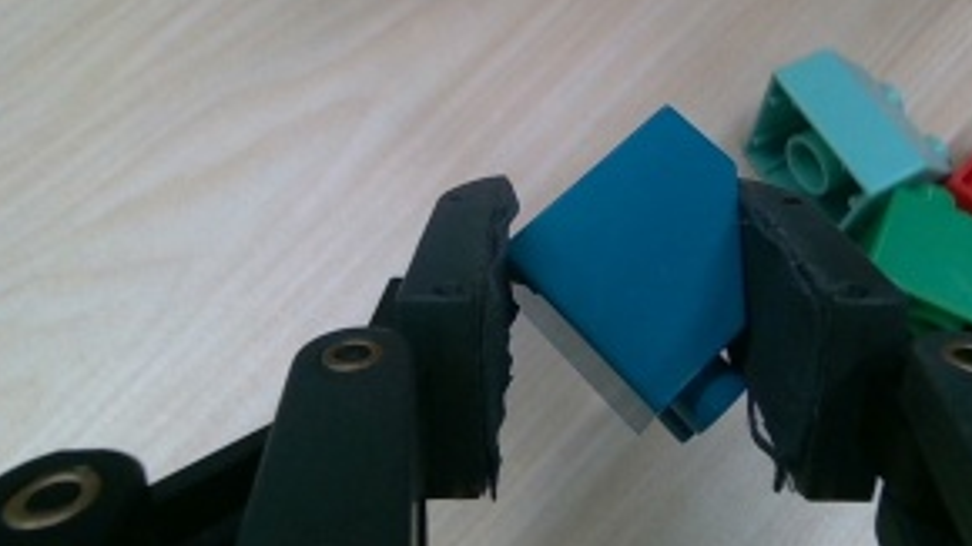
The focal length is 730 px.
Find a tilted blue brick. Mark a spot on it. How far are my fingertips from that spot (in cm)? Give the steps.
Where the fingertips would meet: pixel (618, 253), depth ≈ 11.4 cm
Tilted blue brick: pixel (635, 273), depth ≈ 10.1 cm
Ahead = object depth - fingertip depth = 10.1 - 11.4 = -1.3 cm
Right of the fingertips ≈ 0.1 cm
Down from the fingertips ≈ 0.2 cm
Straight-line distance = sqrt(ahead^2 + right^2 + down^2) = sqrt((-1.3)^2 + 0.1^2 + 0.2^2) = 1.3 cm
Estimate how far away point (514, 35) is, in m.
0.19
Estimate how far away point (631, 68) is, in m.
0.18
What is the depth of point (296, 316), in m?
0.16
